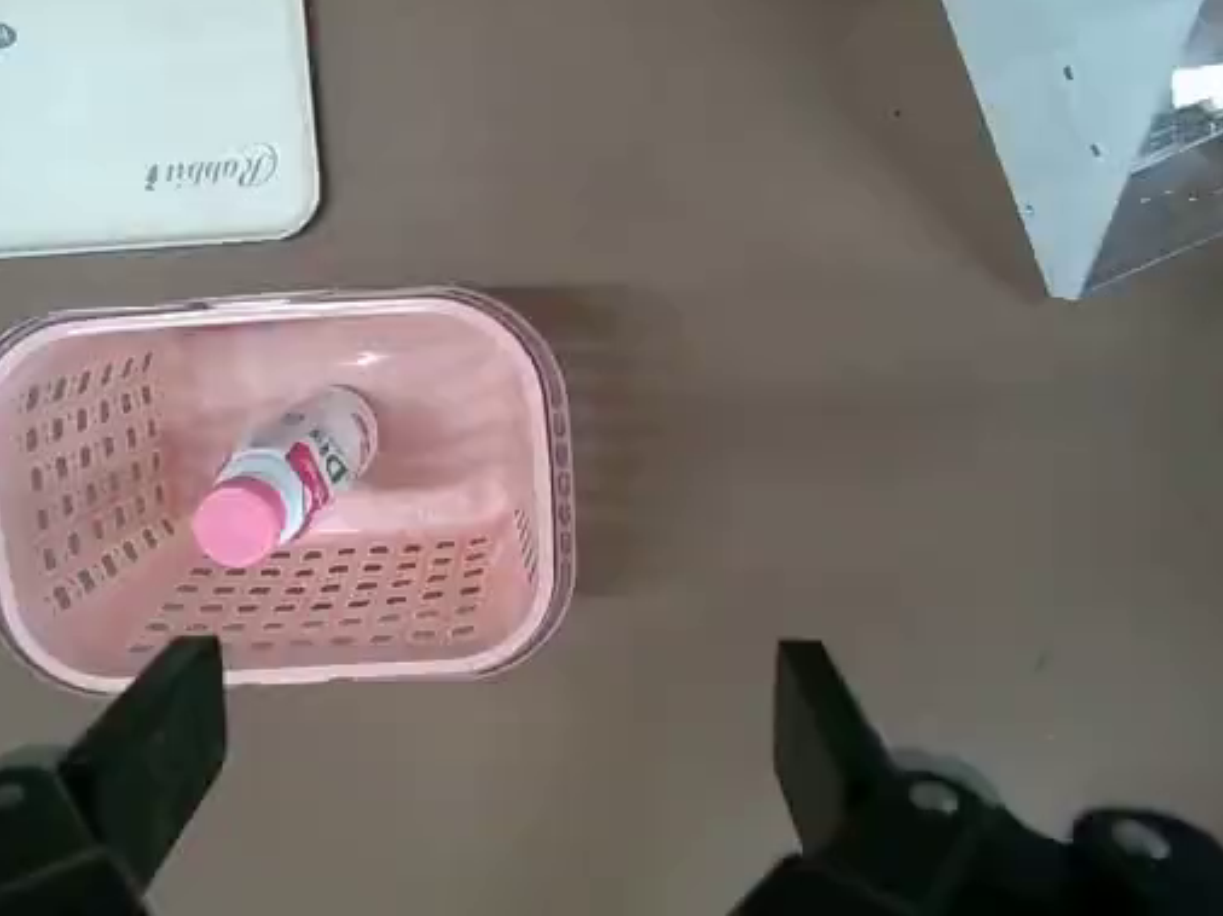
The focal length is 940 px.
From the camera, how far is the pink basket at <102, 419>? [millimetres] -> 555
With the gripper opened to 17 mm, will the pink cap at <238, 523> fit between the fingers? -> No.
